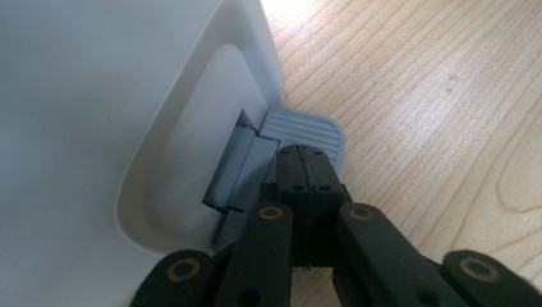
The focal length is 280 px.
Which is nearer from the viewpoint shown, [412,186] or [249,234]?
[249,234]

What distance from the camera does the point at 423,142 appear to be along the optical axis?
0.382 feet

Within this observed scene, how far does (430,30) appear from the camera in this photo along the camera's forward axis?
13.7cm

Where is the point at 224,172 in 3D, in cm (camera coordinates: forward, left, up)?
(9.5, 1.6, -0.6)

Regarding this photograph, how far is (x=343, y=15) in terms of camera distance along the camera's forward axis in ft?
0.51

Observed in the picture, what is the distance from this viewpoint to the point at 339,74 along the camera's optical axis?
0.14 meters

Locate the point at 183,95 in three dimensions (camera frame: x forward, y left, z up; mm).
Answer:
(70, 22, 15)

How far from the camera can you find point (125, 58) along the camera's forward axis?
5.6cm

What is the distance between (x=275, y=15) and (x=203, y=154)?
11.7cm

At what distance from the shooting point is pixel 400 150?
0.386 feet

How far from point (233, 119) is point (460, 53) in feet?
0.37

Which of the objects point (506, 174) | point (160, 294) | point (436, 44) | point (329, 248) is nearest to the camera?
point (160, 294)

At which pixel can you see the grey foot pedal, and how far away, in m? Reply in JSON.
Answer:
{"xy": [307, 128], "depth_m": 0.103}

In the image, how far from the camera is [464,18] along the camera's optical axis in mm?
134

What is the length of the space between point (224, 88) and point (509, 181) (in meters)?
0.11

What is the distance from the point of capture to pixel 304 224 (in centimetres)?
7.7

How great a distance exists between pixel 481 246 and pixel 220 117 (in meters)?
0.10

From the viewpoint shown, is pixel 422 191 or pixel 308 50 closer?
pixel 422 191
